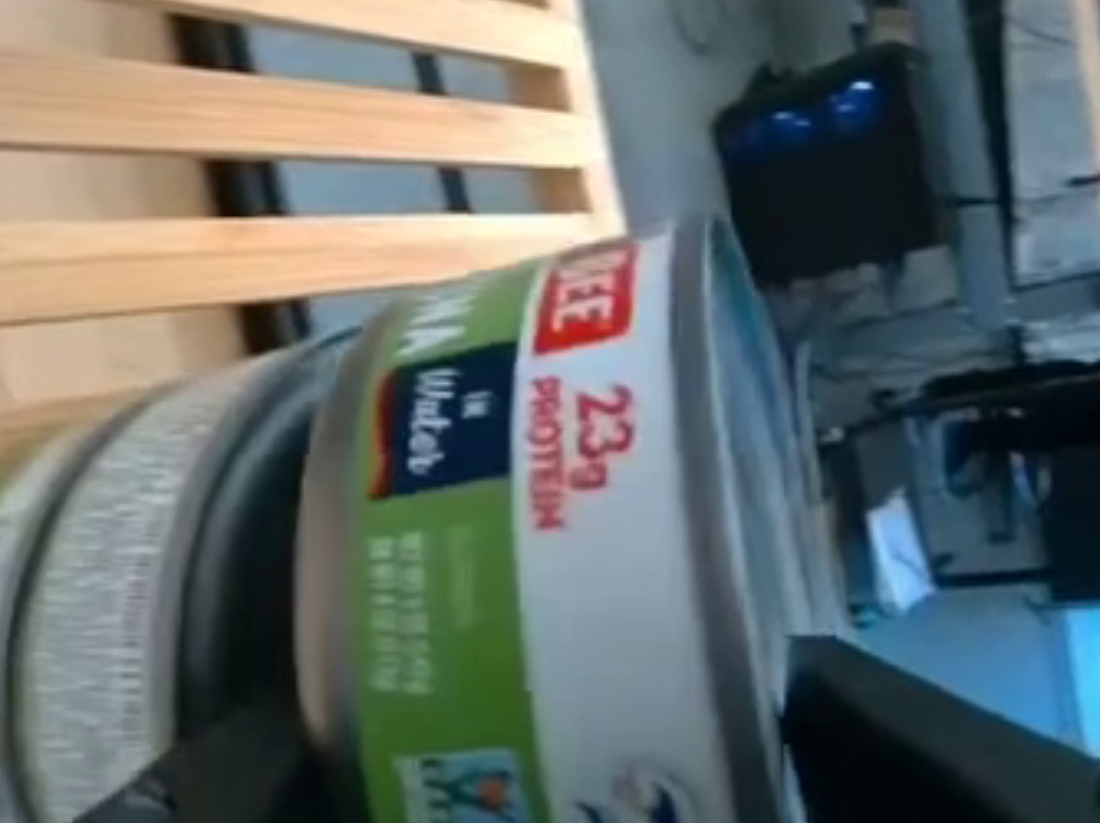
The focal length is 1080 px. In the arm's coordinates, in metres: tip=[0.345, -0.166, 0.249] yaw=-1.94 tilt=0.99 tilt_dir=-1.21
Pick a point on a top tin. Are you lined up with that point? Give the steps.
Top tin: pixel (548, 653)
Spot straight below the gripper: (91, 727)
Error right in the image ≈ -0.020 m, ignoring height (the point only appears right of the landing spot because of the viewpoint)
Error up in the image ≈ 0.003 m
Image right, in the arm's axes = (cos(yaw), sin(yaw)) = (cos(-1.94), sin(-1.94)) = (-0.361, -0.933)
Image up, in the arm's axes = (-sin(yaw), cos(yaw)) = (0.933, -0.361)
Move = error right × image right + error up × image up = -0.020 × (-0.361, -0.933) + 0.003 × (0.933, -0.361) = (0.010, 0.018) m
Goal = tip + move = (0.345, -0.166) + (0.010, 0.018) = (0.355, -0.148) m
Length of the move = √(0.010² + 0.018²) = 0.021 m
Lined up (within 0.02 m)? 0.021 ≥ 0.02, so no
